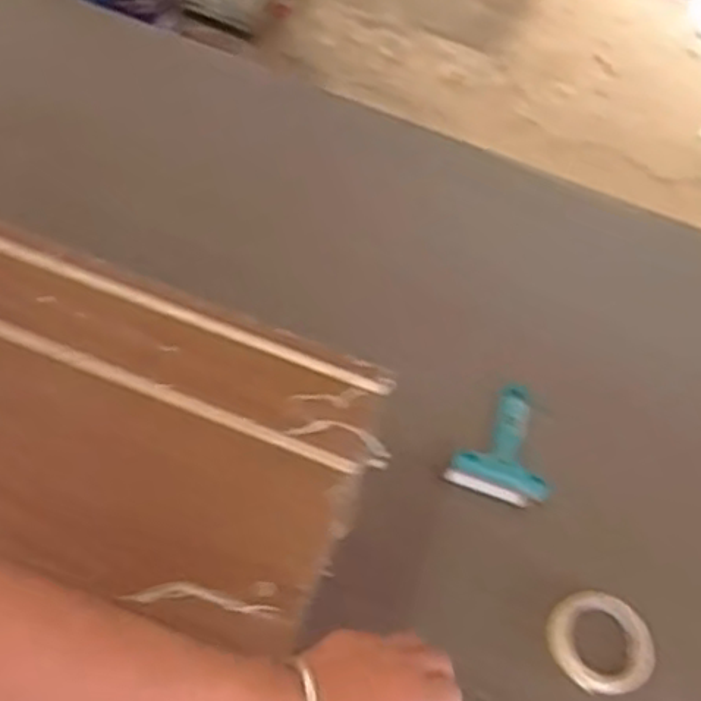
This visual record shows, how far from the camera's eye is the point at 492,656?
86.5 centimetres

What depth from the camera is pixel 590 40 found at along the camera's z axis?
248.7cm

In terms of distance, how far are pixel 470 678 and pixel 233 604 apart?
1.195 feet

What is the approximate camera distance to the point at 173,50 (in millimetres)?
1222

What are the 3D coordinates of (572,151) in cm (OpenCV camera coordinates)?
(50.6, -46.4, 216.9)

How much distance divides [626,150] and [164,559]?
74.82 inches

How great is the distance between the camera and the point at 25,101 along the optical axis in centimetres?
118.1

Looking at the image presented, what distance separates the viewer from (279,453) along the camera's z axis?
0.671 metres

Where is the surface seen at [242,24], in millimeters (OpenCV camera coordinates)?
(-294, -833, 2204)

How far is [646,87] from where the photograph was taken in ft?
7.837

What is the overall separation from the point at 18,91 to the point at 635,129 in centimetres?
160.6

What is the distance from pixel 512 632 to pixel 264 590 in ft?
1.196

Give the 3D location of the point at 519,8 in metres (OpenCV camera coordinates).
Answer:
(0.438, -0.933, 2.512)

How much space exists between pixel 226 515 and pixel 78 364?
0.184 meters

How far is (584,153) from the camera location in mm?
2188

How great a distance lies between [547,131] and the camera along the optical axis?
2.182m

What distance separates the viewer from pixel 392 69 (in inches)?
87.02
